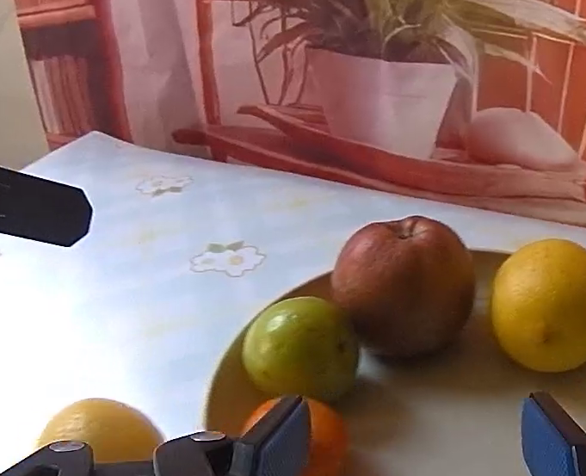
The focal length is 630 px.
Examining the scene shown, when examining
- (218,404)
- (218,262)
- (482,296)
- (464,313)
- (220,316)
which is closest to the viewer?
(218,404)

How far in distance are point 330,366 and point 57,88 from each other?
2.129 feet

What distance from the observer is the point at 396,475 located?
233 mm

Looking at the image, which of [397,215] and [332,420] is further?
[397,215]

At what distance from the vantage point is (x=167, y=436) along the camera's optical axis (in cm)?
27.4

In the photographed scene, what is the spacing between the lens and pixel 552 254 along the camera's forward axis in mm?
255

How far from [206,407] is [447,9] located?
0.347 m

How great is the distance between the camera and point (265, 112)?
24.40 inches

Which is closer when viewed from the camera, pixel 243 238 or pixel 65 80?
pixel 243 238

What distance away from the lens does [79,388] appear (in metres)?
0.309

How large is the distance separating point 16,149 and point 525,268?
0.962 meters

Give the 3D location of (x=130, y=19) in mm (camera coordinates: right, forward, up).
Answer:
(-180, 647, 229)

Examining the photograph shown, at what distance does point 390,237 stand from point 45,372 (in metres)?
0.195

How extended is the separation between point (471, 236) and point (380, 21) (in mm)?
208

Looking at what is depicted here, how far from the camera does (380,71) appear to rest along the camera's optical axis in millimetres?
515

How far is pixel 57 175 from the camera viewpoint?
560 mm

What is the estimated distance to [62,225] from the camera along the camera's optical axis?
0.189m

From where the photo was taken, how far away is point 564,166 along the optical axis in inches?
18.25

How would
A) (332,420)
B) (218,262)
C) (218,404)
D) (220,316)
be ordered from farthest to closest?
(218,262), (220,316), (218,404), (332,420)

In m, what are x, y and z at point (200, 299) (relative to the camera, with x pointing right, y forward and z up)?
(-0.053, 0.363, -0.034)

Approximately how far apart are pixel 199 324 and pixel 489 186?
27.9cm

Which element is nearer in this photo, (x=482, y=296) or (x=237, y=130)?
(x=482, y=296)

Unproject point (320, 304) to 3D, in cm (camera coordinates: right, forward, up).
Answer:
(1.1, 26.4, -2.7)
